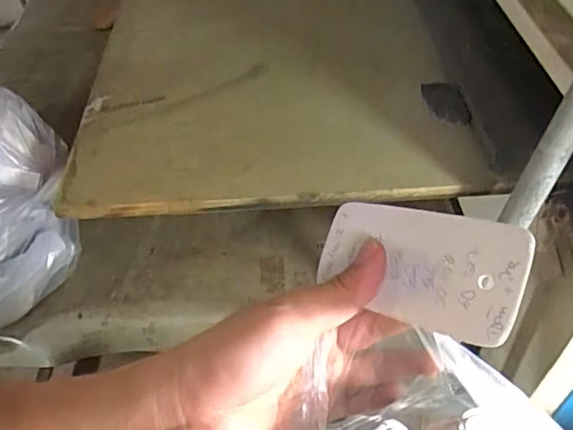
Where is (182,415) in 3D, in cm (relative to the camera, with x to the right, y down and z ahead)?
(-5.0, 9.6, 26.0)

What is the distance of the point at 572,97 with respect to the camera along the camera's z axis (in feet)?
1.488

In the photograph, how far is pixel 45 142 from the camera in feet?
2.325

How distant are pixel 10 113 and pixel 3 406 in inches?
18.56

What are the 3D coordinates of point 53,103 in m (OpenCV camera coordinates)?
(-0.521, -0.250, 1.194)

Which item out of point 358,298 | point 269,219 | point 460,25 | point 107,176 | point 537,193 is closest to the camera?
point 358,298

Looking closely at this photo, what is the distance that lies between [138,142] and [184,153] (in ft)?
0.261

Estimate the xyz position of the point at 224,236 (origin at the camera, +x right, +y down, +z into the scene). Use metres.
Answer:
(-0.097, 0.034, 0.843)

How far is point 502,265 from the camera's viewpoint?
0.753 feet

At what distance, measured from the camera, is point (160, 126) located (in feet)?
2.110

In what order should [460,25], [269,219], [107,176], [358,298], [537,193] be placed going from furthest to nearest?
[269,219], [460,25], [107,176], [537,193], [358,298]

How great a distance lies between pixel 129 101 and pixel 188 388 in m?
0.522

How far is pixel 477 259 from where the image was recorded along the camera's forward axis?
0.783 ft

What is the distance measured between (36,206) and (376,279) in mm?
662

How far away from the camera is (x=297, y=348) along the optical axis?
0.261 metres

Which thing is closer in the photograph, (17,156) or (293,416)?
(293,416)

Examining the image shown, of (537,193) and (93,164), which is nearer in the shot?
(537,193)

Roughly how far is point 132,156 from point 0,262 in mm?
270

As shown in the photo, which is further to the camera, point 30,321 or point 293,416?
point 30,321

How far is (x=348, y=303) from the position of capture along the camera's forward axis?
261 millimetres

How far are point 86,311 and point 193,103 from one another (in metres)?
0.332

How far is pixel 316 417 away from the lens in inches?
11.02

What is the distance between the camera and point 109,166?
2.005ft
